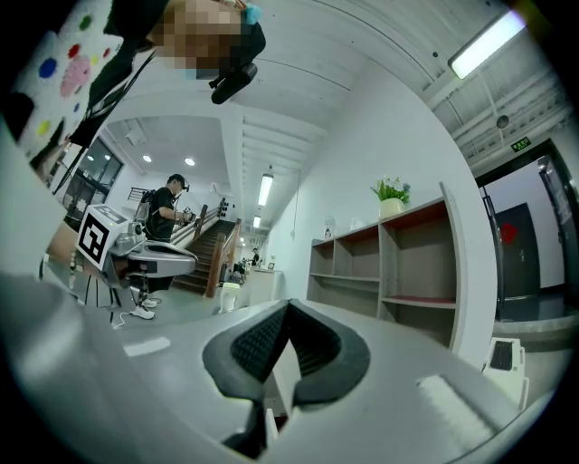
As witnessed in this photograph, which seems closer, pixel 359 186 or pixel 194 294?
pixel 359 186

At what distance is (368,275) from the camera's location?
612 mm

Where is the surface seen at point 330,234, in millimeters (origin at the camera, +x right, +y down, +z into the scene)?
(284, 22, 917)

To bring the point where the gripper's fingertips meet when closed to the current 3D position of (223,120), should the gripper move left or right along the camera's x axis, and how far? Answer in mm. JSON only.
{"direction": "left", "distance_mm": 844}

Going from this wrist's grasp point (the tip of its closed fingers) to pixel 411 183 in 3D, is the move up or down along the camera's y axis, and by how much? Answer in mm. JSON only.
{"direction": "up", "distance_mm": 260}

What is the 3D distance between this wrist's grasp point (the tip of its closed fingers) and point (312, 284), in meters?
0.954

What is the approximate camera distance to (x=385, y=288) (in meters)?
0.407

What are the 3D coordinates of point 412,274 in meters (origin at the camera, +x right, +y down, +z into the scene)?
(0.464, 0.163, 0.401)

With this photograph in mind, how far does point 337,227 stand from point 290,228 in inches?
50.55

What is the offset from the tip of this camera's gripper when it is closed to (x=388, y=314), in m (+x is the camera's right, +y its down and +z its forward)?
(0.369, 0.249, 0.282)

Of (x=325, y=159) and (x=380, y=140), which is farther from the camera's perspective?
(x=325, y=159)

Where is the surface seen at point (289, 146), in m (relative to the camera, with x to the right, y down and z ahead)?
(0.008, -1.381, 2.018)

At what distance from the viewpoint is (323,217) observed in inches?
48.57

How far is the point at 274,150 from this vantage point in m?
2.121

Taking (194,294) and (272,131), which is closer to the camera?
(272,131)

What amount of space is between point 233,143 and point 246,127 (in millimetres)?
313

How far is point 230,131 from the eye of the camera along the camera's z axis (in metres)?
1.584

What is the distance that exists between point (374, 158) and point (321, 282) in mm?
924

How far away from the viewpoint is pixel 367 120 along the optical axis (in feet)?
2.506

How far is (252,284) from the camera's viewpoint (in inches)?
67.72

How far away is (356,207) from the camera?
80.6 centimetres

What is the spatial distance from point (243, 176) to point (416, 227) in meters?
3.115

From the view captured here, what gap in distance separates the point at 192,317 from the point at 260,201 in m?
2.541

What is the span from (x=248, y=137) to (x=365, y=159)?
1.909 m

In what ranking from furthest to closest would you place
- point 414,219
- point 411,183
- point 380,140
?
point 380,140, point 411,183, point 414,219

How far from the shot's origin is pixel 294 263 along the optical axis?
174.9cm

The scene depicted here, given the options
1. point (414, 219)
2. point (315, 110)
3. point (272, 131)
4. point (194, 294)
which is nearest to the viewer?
point (414, 219)
